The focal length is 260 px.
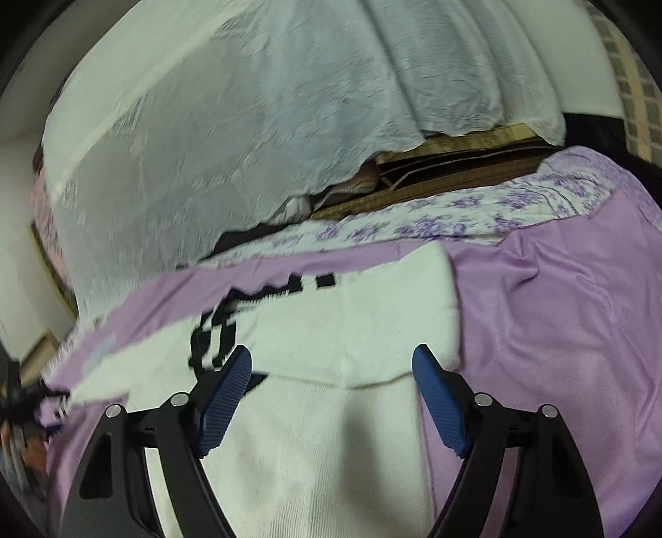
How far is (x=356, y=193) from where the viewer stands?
0.56 m

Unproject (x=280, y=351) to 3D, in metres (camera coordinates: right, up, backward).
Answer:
(-0.050, -0.067, -0.236)

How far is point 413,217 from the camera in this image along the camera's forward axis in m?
0.35

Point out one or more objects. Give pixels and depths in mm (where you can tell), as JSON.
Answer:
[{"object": "white lace cloth", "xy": [248, 124]}, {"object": "striped collar", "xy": [215, 330], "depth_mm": 306}, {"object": "sweater", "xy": [331, 434], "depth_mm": 147}]

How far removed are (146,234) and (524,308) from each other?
927 millimetres

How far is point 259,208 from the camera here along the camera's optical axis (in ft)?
2.00

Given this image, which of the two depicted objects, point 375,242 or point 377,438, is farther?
point 375,242

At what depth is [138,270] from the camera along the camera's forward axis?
0.72 m

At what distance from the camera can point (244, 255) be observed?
509mm

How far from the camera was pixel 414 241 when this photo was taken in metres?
0.30

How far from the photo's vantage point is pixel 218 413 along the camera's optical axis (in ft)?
0.24

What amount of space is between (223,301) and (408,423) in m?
0.32

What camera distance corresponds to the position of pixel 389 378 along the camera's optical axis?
0.17m

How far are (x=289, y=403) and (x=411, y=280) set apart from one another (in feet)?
0.51

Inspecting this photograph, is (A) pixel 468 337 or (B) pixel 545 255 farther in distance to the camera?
(B) pixel 545 255

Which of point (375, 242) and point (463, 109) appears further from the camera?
point (463, 109)

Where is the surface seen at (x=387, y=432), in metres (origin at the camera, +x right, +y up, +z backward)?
(0.033, -0.092, -0.135)

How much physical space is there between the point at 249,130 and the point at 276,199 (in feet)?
0.62
